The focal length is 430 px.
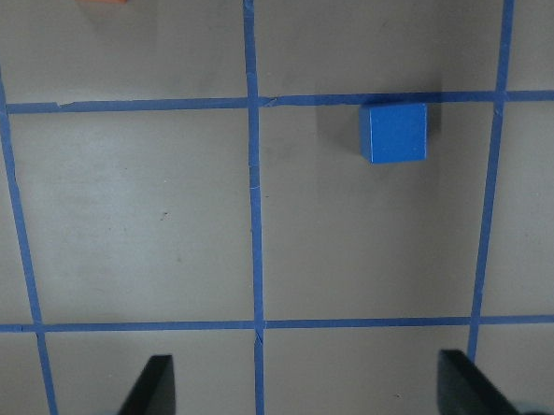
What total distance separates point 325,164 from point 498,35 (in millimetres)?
198

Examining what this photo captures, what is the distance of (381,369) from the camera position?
497mm

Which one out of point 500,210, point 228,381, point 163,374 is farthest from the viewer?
point 228,381

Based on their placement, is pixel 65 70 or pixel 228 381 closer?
pixel 65 70

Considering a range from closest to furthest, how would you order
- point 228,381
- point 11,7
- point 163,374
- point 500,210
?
point 163,374 < point 11,7 < point 500,210 < point 228,381

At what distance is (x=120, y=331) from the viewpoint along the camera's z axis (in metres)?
0.482

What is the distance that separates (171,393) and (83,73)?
0.361 meters

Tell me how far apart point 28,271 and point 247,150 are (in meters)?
0.271

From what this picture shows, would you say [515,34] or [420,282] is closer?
[515,34]

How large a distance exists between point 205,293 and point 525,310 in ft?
1.154

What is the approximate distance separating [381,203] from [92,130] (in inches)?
11.74

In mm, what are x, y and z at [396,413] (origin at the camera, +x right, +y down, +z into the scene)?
(141, 243, 513)

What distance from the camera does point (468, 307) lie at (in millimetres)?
477

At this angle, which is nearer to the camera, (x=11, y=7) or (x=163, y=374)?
(x=163, y=374)

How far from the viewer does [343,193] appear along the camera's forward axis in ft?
1.453

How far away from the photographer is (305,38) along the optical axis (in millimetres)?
404

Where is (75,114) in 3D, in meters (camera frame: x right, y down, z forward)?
(-0.197, -0.091, 0.421)

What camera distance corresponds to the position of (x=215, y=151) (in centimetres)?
43.1

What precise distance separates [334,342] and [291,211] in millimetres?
160

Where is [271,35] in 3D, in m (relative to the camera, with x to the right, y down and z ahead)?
(-0.005, -0.160, 0.403)

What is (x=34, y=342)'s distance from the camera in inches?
19.10

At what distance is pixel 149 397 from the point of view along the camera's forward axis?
118 mm

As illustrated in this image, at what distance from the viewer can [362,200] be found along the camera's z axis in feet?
1.461
